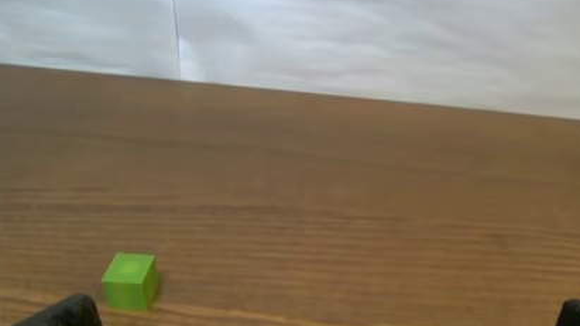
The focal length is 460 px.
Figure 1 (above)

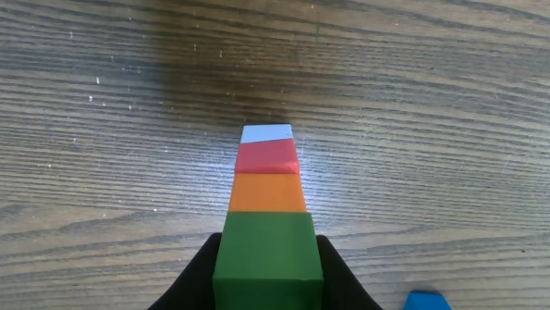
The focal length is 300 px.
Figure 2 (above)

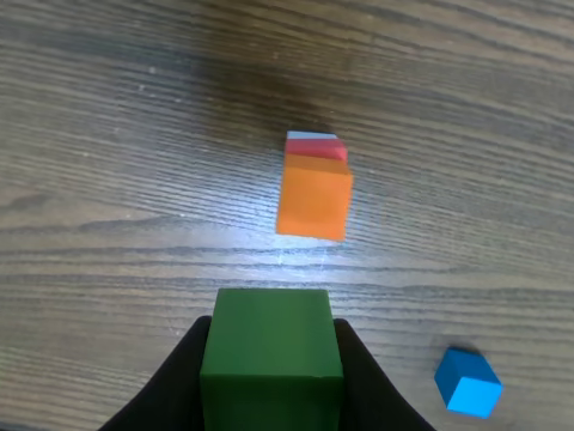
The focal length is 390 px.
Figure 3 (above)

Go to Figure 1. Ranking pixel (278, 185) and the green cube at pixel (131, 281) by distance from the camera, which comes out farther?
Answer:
Pixel (278, 185) is the more distant one.
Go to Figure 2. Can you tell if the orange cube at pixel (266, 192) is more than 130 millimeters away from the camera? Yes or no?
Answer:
no
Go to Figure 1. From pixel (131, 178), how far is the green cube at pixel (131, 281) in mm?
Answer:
Estimated: 166 millimeters.
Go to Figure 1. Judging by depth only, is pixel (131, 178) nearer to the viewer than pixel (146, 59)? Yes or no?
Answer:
yes
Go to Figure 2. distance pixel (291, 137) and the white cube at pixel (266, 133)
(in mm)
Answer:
Close to 13 millimeters.
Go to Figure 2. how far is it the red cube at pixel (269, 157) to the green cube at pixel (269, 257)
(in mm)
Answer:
Estimated: 53 millimeters.
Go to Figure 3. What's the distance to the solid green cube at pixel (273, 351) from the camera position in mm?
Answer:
I'd estimate 80 millimeters.
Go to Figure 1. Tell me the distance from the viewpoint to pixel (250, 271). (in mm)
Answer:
The depth is 345 millimeters.
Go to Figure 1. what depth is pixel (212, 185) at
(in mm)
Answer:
The depth is 443 millimeters.
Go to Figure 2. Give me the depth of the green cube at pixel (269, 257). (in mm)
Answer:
The green cube at pixel (269, 257) sits about 79 millimeters away.
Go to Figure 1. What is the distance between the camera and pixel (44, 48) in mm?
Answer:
About 666 millimeters from the camera.
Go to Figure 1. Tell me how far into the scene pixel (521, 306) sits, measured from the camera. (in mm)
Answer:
320 millimeters.
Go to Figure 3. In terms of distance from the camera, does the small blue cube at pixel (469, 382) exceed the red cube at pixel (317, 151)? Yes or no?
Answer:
yes
